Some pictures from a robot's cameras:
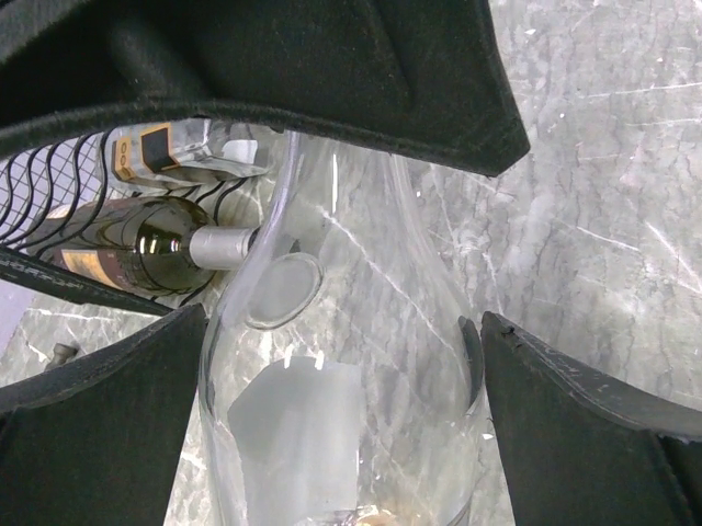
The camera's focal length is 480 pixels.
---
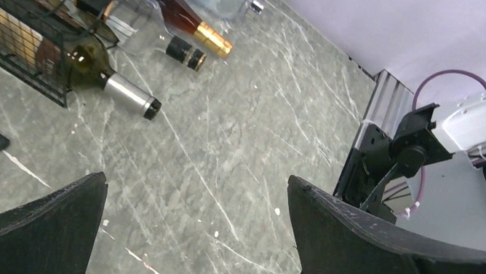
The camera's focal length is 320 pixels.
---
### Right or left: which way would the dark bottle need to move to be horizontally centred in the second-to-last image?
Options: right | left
right

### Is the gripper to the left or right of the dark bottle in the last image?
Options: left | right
right

